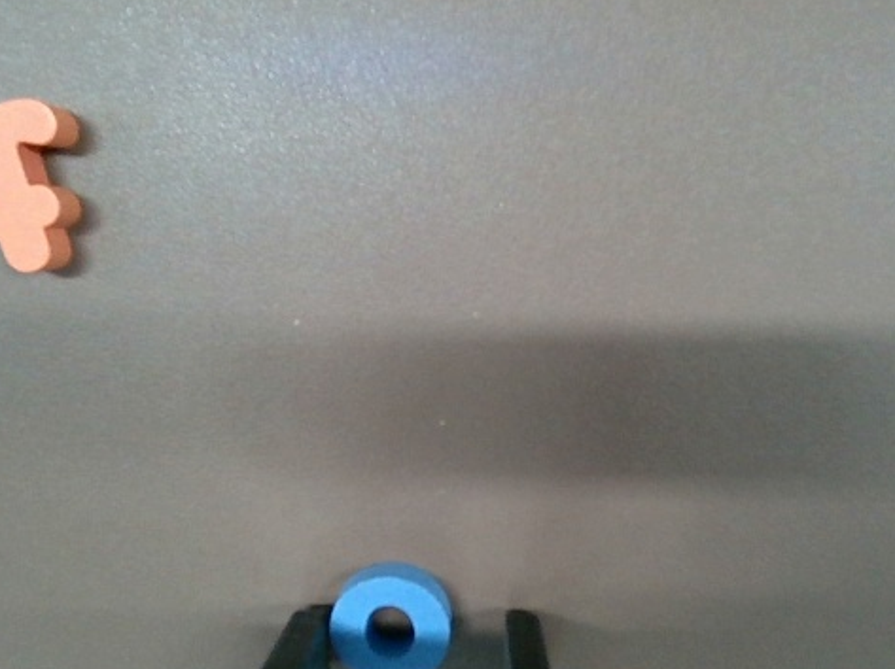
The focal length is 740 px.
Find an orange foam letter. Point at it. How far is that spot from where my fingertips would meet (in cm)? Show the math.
Where the fingertips would meet: at (420, 656), depth ≈ 16.4 cm
Orange foam letter: at (29, 212), depth ≈ 13.6 cm
Forward = object depth − fingertip depth = 13.6 − 16.4 = -2.8 cm
Right of the fingertips ≈ -7.2 cm
Down from the fingertips ≈ -9.3 cm
Total distance = √(forward² + right² + down²) = √((-2.8)² + (-7.2)² + (-9.3)²) = 12.1 cm
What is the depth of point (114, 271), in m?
0.145
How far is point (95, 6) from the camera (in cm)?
13.6
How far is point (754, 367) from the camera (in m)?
0.142
